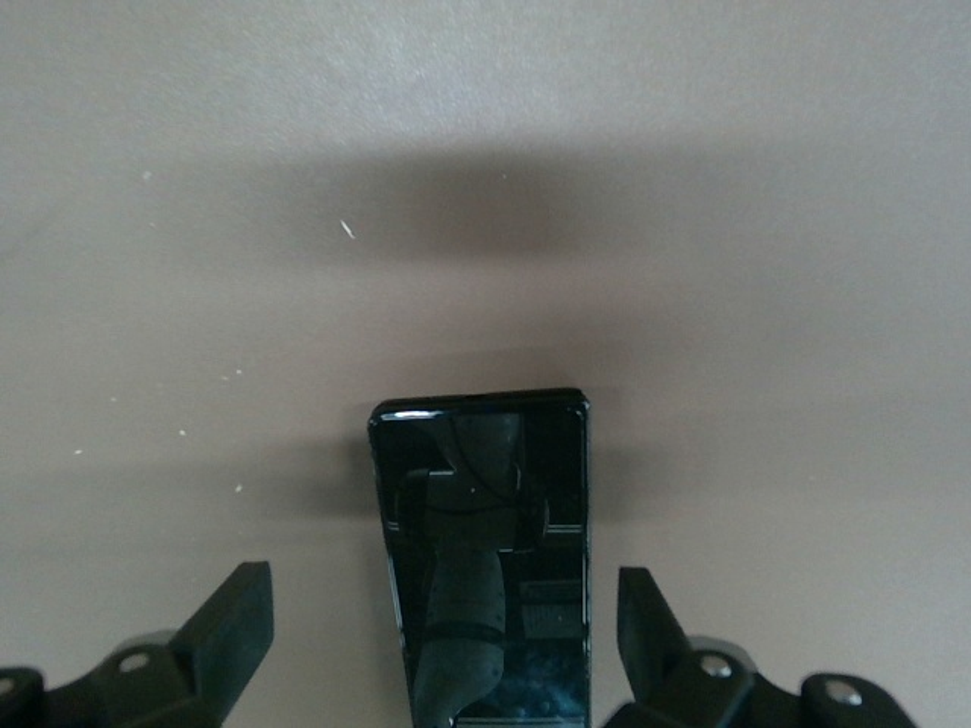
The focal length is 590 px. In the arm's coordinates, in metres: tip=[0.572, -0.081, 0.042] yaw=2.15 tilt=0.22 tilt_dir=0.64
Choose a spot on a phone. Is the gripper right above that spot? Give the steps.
Phone: at (486, 563)
Spot straight below the gripper: (454, 505)
Error right in the image ≈ 0.011 m
Error up in the image ≈ -0.024 m
Image right, in the arm's axes = (cos(yaw), sin(yaw)) = (cos(2.15), sin(2.15)) = (-0.547, 0.837)
Image up, in the arm's axes = (-sin(yaw), cos(yaw)) = (-0.837, -0.547)
Move = error right · image right + error up · image up = 0.011 · (-0.547, 0.837) + (-0.024) · (-0.837, -0.547) = (0.014, 0.022) m
New position = tip + move = (0.572, -0.081) + (0.014, 0.022) = (0.586, -0.059) m
Distance to move = √(0.014² + 0.022²) = 0.026 m
Lined up (within 0.02 m)? 0.026 ≥ 0.02, so no
